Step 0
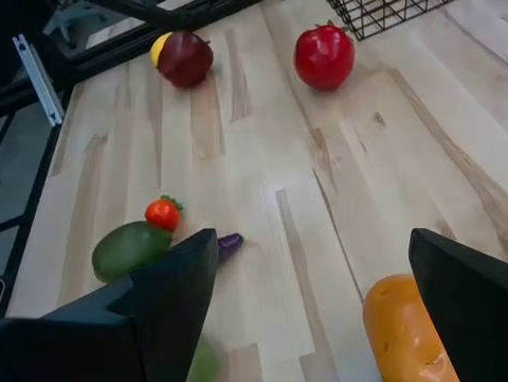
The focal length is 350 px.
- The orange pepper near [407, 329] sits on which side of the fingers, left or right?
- Right
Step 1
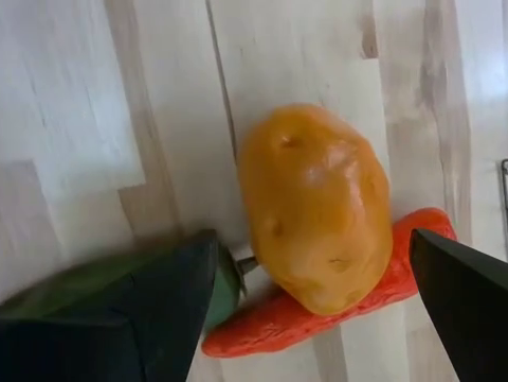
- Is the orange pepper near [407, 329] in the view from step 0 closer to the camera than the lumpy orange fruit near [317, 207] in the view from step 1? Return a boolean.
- False
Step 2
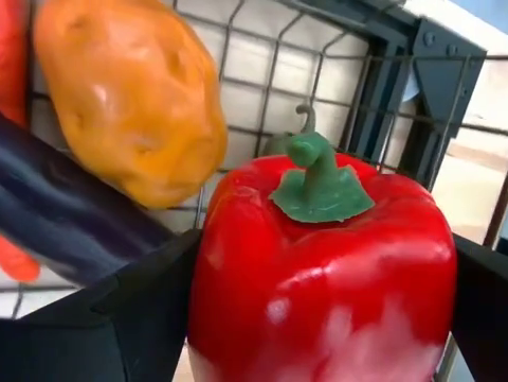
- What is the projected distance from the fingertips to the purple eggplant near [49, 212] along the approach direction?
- 2.3 cm
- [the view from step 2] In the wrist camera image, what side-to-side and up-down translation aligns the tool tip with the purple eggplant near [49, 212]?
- Left: 10.2 cm, then up: 0.2 cm
